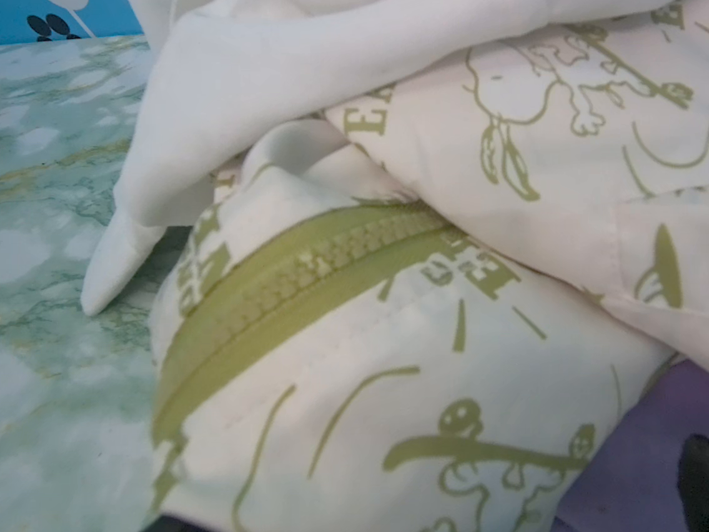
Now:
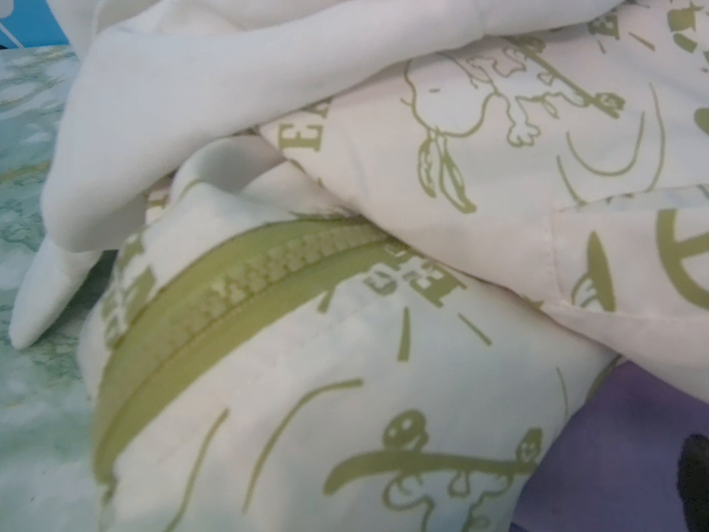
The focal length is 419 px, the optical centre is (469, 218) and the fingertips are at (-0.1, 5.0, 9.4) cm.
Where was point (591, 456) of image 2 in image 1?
[642, 457]
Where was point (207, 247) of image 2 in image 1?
[278, 229]
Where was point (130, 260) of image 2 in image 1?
[206, 236]
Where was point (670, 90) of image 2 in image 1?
out of view
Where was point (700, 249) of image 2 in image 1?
out of view
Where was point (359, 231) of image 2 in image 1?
[417, 219]
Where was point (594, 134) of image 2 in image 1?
[663, 125]
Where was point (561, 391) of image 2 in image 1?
[614, 389]
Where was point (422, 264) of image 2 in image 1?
[477, 254]
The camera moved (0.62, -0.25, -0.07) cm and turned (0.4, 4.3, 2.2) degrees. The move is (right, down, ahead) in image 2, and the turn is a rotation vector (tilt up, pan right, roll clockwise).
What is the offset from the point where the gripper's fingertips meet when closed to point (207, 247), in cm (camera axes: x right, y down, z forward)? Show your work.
Same point in image 1: (278, 229)
Lens distortion: small
Without the rotation = (278, 229) rotated by (-0.4, -4.3, -2.2) degrees = (239, 241)
Parallax in x = 239 - 207 = 32 px
Pixels from centre = 239 - 469 = -230 px
Depth = (focal length * move right - pixels from centre * move ahead) / parallax = (419 * 0.62 - (-230) * (-0.07)) / 32 = (259.78 - 16.1) / 32 = 243.68 / 32 = 7.6 cm
Right of the camera = (x - centre x) * depth / focal length = (207 - 469) * 7.6 / 419 = -4.8 cm
Down from the camera = (y - centre y) * depth / focal length = (247 - 218) * 7.6 / 419 = 0.5 cm
Offset = (right, down, depth) - fingertips = (-4.8, 0.5, 7.6) - (-0.1, 5.0, 9.4) = (-4.7, -4.5, -1.8) cm
Between the fingers? no
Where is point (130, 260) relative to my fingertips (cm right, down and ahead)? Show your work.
Same point in image 1: (206, 236)
Lens distortion: small
Without the rotation = (206, 236) rotated by (-0.4, -4.3, -2.2) degrees = (161, 251)
Parallax in x = 161 - 130 = 31 px
Pixels from centre = 161 - 469 = -308 px
Depth = (focal length * move right - pixels from centre * move ahead) / parallax = (419 * 0.62 - (-308) * (-0.07)) / 31 = (259.78 - 21.56) / 31 = 238.22 / 31 = 7.7 cm
Right of the camera = (x - centre x) * depth / focal length = (130 - 469) * 7.7 / 419 = -6.2 cm
Down from the camera = (y - centre y) * depth / focal length = (260 - 218) * 7.7 / 419 = 0.8 cm
Offset = (right, down, depth) - fingertips = (-6.2, 0.8, 7.7) - (-0.1, 5.0, 9.4) = (-6.1, -4.2, -1.7) cm
Between the fingers? no
